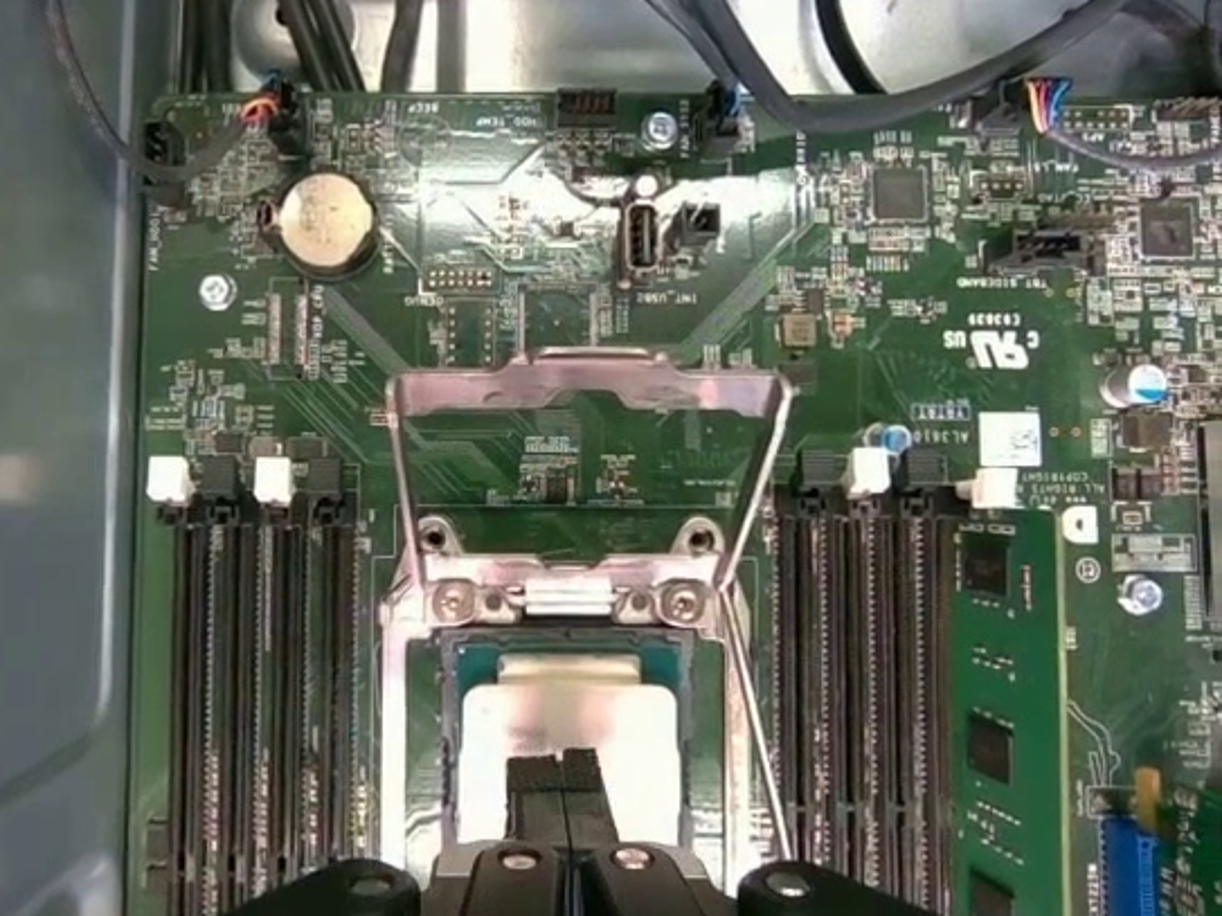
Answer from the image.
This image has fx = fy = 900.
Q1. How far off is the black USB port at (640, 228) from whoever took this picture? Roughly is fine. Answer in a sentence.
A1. The depth of the black USB port at (640, 228) is 179 millimeters.

